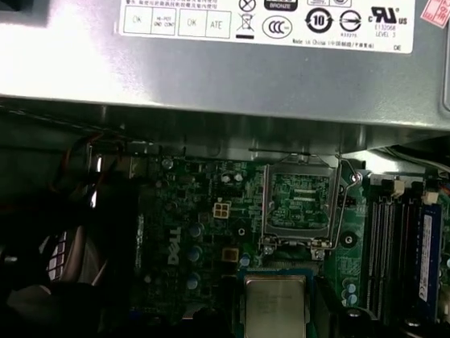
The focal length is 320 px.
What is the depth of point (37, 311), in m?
0.112
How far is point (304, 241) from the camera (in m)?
0.218
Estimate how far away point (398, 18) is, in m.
0.083
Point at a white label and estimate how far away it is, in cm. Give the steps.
Position in the image: (351, 7)
Endpoints: (121, 9), (414, 9)
Size in the image = 414 - 121 = 293 px
True size ≈ 7.8 cm
Distance from the camera = focal length × true size / size in the image = 320 × 7.8 / 293 = 8.5 cm
